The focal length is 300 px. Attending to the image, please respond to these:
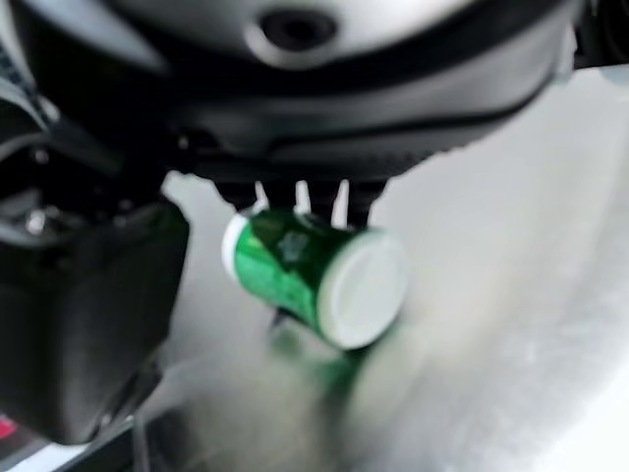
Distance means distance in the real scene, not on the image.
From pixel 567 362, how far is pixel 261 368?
11.6 cm

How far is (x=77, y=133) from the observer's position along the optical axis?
0.186 ft

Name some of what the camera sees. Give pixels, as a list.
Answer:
- small green can (313, 274)

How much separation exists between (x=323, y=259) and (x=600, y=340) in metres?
0.09

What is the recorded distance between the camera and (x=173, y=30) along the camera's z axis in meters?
0.04

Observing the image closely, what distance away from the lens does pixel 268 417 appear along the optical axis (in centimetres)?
11.7

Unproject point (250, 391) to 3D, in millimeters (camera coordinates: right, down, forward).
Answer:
(-27, 64, 130)

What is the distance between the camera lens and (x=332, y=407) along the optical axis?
111mm

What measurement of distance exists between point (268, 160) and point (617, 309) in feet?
0.42

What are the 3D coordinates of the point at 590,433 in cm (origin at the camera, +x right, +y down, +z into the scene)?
(7.6, 5.1, 7.9)

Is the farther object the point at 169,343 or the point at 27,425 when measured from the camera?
the point at 169,343

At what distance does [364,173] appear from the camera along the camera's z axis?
7.1 cm

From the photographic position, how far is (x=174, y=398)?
0.469ft

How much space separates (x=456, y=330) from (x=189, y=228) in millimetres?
105

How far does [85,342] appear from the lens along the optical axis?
61 mm

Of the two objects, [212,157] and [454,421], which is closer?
[212,157]

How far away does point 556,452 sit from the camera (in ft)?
0.26

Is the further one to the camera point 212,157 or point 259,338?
point 259,338
